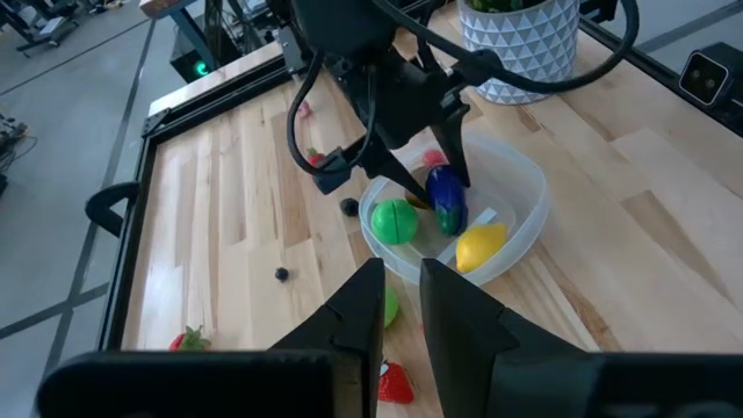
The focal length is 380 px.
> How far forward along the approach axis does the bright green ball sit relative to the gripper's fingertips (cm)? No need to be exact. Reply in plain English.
About 25cm.
